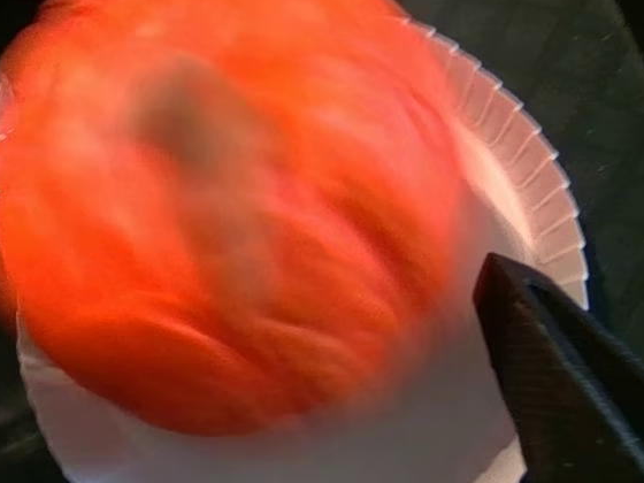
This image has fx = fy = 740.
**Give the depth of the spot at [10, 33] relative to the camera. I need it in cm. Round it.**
18 centimetres

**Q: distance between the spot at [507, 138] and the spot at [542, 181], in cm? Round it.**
1 centimetre

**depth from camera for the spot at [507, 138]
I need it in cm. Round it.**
14 centimetres

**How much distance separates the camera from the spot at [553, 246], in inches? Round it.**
5 inches

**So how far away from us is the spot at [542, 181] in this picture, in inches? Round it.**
5 inches

